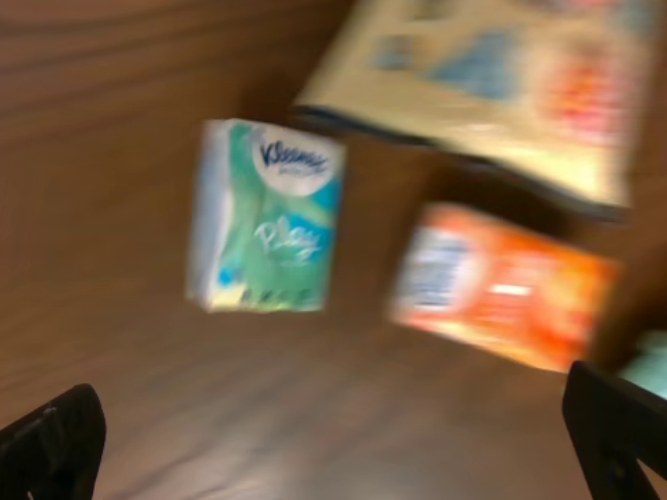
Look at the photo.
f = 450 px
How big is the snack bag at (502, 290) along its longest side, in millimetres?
Roughly 85 millimetres.
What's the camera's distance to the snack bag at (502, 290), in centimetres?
Roughly 18.8 centimetres.
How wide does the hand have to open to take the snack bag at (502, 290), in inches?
Roughly 2.1 inches.
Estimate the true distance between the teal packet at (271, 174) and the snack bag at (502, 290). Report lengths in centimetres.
Roughly 10.7 centimetres.
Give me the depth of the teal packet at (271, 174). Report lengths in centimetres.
Roughly 18.1 centimetres.
